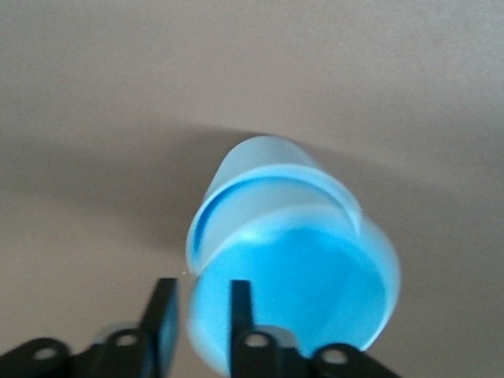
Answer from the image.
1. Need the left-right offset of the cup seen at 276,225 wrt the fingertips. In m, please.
0.027 m to the right
